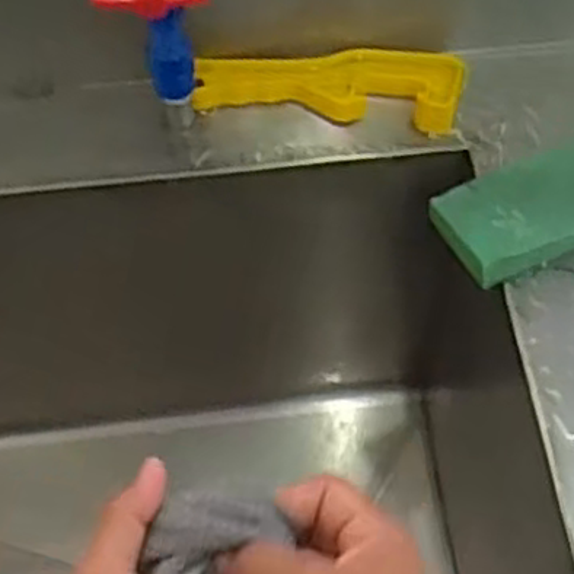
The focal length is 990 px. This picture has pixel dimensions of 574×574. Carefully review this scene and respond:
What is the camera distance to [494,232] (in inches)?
24.32

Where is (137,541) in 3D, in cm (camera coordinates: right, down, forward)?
(-6.3, 10.9, 42.5)

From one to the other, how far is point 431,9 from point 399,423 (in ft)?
1.486

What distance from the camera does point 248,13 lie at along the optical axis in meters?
0.686

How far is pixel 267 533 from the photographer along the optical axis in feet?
1.370

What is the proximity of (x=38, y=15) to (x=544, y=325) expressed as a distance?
15.23 inches

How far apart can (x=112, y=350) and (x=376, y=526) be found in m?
0.795

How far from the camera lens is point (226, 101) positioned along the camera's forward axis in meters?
0.698

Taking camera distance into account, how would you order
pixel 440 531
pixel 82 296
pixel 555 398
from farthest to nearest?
pixel 82 296, pixel 440 531, pixel 555 398

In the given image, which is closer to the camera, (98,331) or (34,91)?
(34,91)

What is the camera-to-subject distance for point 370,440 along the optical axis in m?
0.998

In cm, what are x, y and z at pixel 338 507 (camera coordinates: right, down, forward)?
(2.3, 9.6, 42.7)

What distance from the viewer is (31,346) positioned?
112.3 cm

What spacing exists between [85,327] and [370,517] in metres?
0.775

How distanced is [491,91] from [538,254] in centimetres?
14.7

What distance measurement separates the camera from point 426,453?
0.976 meters

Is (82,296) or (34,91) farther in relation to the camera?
(82,296)

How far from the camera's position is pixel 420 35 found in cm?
69.7

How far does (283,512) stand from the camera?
430 mm

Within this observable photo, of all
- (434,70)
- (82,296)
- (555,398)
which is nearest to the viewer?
(555,398)

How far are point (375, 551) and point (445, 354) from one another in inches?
19.65

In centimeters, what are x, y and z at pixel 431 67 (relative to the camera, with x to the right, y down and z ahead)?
(10.3, -15.5, 69.4)
